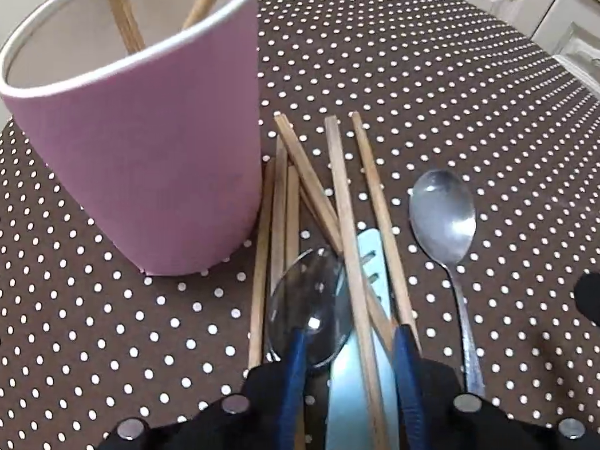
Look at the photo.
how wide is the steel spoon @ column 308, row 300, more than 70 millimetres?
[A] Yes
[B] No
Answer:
B
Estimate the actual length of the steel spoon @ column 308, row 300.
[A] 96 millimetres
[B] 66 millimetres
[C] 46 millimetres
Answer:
C
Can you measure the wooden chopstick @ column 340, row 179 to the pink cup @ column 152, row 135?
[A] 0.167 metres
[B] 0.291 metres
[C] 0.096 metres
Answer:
C
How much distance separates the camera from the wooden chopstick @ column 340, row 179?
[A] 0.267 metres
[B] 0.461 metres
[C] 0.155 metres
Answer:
C
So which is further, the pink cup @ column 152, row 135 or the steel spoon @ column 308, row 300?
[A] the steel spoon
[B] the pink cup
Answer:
A
